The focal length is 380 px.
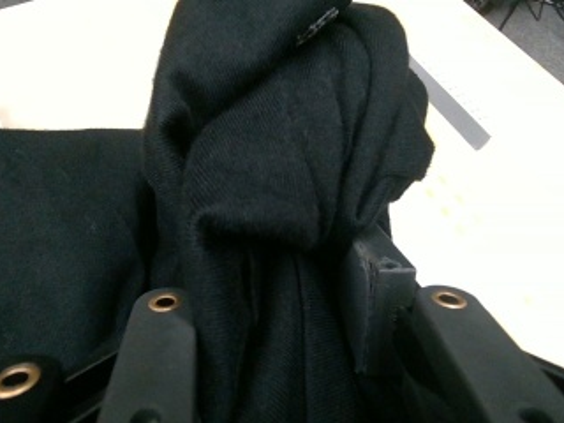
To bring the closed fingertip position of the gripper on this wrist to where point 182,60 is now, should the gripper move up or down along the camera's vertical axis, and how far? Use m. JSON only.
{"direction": "up", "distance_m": 0.037}

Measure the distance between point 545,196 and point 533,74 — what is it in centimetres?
12.5

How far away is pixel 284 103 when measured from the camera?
0.253 feet

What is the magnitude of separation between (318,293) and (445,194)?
0.232 metres

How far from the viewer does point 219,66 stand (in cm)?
7.2

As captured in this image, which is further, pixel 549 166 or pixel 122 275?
pixel 549 166

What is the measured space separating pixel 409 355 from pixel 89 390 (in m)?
0.057

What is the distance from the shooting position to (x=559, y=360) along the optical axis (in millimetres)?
246

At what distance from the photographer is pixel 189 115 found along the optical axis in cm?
7.3

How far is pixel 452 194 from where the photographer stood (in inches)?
11.10

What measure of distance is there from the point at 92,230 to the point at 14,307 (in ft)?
0.118

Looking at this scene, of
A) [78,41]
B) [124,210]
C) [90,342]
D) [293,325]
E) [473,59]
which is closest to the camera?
[293,325]

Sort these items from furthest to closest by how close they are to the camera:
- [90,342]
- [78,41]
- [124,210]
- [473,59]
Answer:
[473,59] > [78,41] > [124,210] > [90,342]

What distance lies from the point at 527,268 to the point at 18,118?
37.6 centimetres

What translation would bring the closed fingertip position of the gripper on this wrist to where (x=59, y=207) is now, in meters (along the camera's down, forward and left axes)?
(-0.010, 0.016, 0.078)

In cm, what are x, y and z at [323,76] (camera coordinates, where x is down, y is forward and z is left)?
(-2.8, 8.0, -0.8)

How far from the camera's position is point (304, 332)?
0.073m

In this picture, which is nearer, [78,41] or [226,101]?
[226,101]

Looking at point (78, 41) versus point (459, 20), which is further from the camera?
point (459, 20)

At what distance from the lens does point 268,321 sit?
0.074 meters

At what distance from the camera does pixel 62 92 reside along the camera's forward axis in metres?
0.283

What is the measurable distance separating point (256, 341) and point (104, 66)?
0.304 meters

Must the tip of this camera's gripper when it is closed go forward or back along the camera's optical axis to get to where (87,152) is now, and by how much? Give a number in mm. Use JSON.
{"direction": "forward", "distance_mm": 39}

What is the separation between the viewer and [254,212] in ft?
0.234

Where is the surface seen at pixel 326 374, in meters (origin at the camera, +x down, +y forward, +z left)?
(0.031, 0.074, -0.008)

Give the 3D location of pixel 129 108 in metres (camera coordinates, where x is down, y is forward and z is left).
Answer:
(-0.079, 0.283, 0.117)

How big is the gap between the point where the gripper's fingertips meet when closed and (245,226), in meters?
0.042
